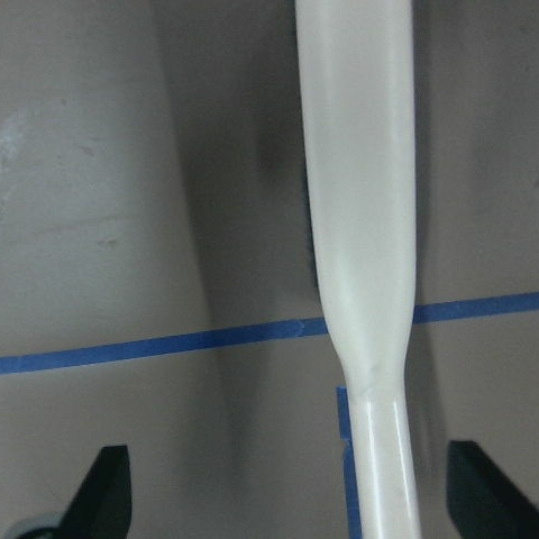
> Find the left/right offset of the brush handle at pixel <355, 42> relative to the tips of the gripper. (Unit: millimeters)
24 mm to the right
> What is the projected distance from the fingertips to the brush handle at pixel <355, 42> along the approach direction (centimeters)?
2.7 cm
